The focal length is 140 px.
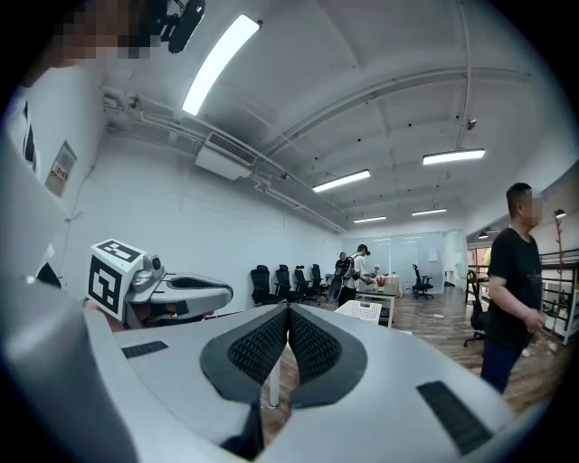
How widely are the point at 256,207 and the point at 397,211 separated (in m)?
5.454

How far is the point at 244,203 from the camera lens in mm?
2947

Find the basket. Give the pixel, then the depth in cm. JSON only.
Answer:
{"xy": [366, 309], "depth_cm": 84.8}

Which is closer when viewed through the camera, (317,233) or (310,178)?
(310,178)

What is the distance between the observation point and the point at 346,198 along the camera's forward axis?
193.11 inches

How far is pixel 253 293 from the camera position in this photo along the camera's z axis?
8.598 ft

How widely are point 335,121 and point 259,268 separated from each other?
3.209m

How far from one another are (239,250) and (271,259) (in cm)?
88.7

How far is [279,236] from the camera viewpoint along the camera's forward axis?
358.2 cm

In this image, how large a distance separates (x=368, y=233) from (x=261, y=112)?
18.899ft

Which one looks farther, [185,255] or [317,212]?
[317,212]

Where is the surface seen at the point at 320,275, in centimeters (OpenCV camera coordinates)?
(111.2, 151.6, 480.2)

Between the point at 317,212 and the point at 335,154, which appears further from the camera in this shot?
the point at 317,212

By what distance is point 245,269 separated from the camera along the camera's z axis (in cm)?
276.7

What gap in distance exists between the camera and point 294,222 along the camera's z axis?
13.500 feet

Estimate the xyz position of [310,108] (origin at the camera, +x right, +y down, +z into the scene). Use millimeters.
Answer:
(292, -1797, 1525)

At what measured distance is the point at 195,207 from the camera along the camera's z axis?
2.169 metres

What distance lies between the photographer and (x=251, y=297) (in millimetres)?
2767
